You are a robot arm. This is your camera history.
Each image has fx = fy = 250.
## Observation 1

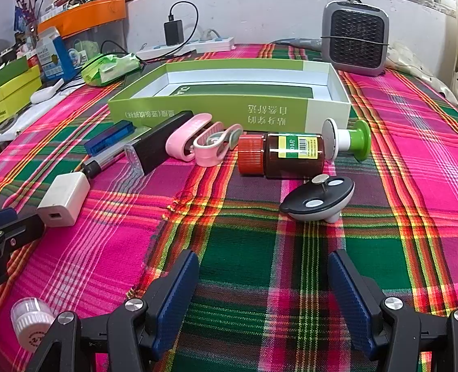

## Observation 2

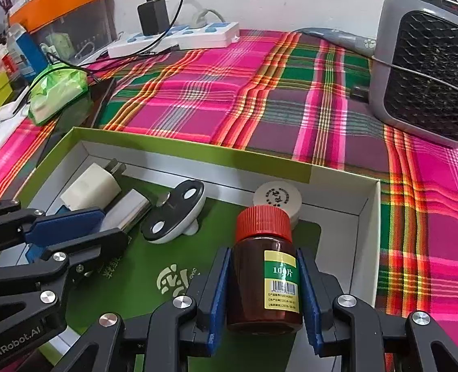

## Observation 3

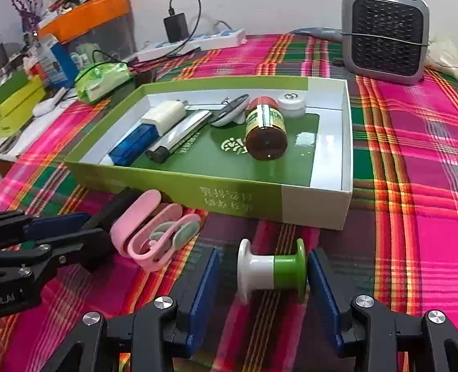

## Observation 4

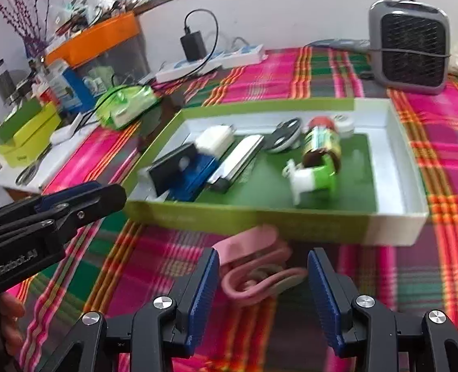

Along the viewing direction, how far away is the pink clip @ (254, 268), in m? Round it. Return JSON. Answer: {"answer_m": 0.15}
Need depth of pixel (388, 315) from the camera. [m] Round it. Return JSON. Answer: {"answer_m": 0.06}
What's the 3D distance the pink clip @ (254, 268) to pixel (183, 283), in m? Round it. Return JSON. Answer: {"answer_m": 0.07}
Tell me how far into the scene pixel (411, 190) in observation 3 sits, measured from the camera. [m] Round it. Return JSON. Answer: {"answer_m": 0.15}
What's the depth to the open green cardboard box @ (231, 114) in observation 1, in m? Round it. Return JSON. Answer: {"answer_m": 0.21}
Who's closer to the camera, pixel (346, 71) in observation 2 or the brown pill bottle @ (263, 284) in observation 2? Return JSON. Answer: {"answer": "brown pill bottle @ (263, 284) in observation 2"}
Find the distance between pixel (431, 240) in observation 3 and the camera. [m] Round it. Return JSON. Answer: {"answer_m": 0.12}
